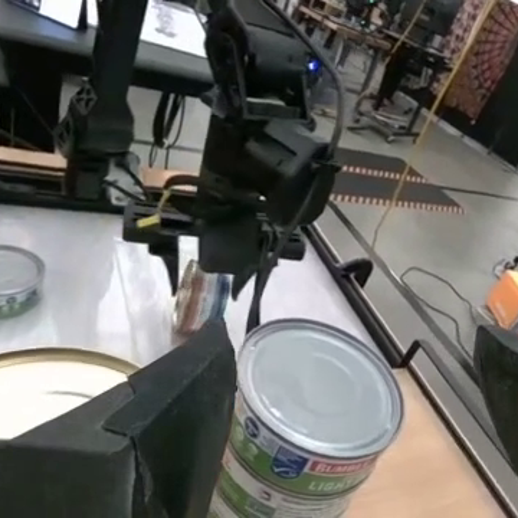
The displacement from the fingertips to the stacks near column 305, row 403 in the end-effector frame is 2cm to the left, 8cm down and 8cm forward.
